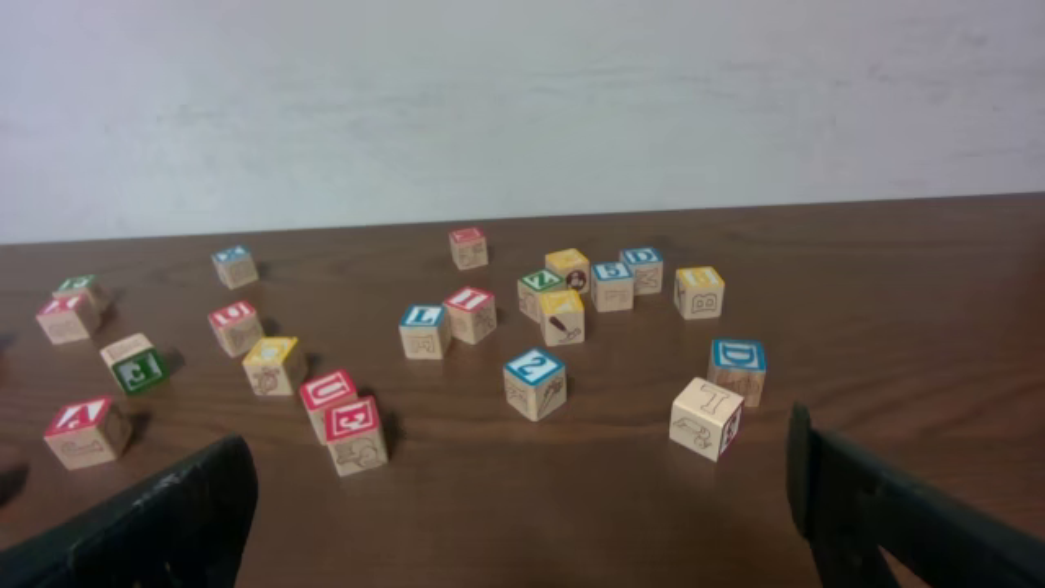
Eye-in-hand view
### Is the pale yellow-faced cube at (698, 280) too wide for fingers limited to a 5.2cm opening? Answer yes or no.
no

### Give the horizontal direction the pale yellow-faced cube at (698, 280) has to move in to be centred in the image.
left

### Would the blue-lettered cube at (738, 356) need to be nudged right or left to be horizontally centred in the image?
left

